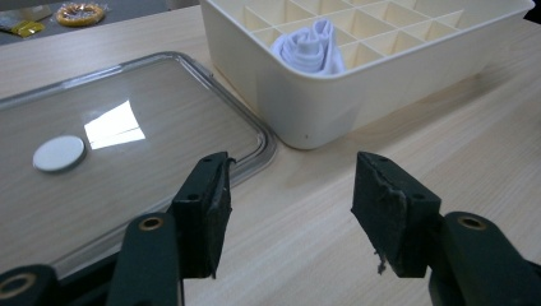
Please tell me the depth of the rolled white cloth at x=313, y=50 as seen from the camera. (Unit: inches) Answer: 8.2 inches.
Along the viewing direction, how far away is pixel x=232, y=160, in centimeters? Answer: 21.2 centimeters.
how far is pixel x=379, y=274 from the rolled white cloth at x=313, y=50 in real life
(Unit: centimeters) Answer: 16.1 centimeters.
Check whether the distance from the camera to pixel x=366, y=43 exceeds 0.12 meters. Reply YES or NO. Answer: YES.
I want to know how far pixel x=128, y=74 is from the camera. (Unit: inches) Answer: 11.6 inches.
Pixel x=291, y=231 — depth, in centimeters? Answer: 18.4 centimeters.
